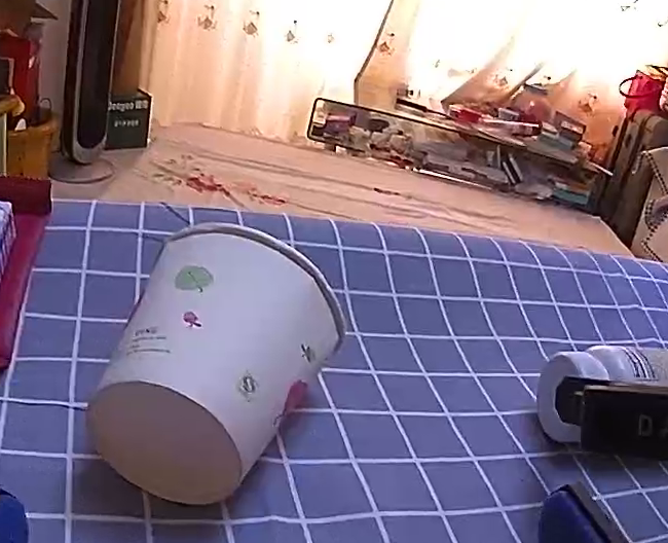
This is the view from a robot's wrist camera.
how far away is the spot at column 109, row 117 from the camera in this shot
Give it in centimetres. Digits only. 229.2
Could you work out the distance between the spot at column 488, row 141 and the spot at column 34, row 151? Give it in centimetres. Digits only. 170.5
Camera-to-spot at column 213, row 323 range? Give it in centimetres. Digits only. 19.2
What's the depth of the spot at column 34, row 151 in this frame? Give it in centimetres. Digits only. 197.9
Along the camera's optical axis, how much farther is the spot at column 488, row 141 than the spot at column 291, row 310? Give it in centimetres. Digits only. 222.8
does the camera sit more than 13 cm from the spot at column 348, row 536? yes
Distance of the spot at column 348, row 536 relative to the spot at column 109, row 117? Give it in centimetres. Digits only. 236.9
